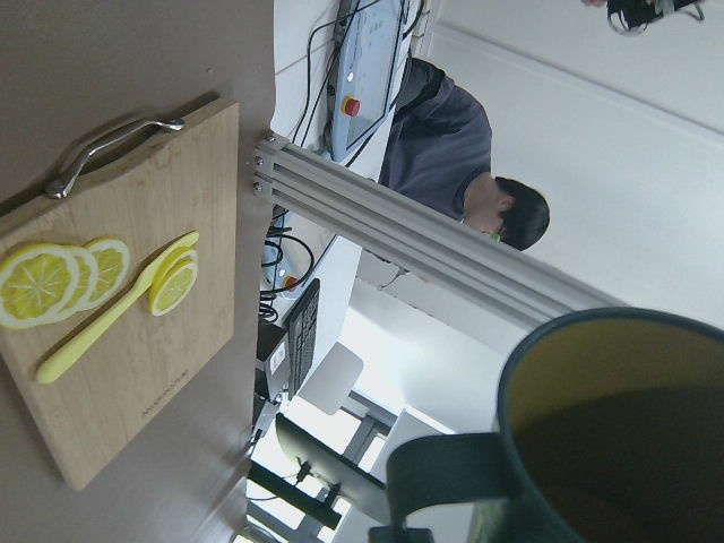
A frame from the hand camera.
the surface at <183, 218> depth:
45.2 centimeters.
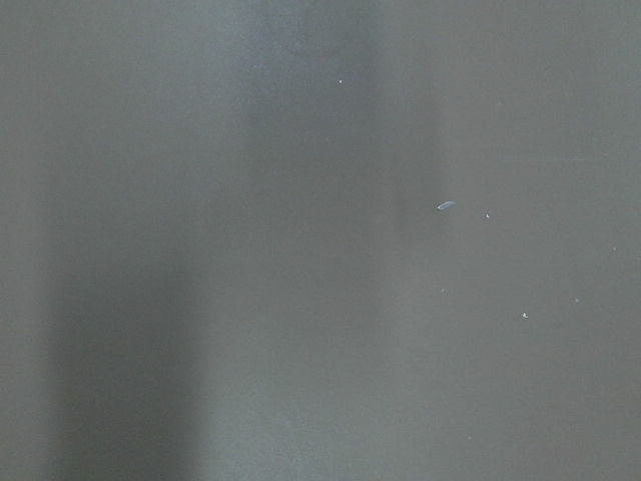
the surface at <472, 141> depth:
35.7 centimeters.
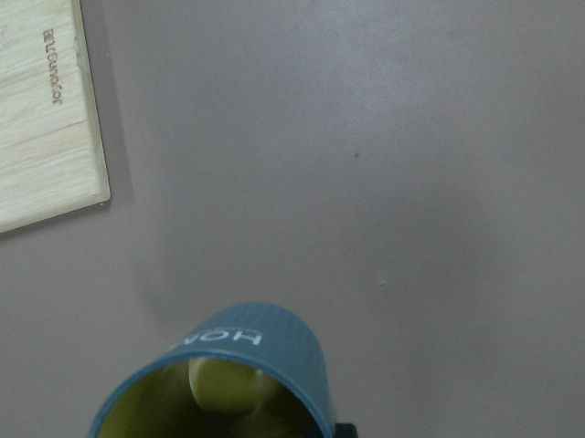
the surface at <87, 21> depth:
37.0 centimeters.
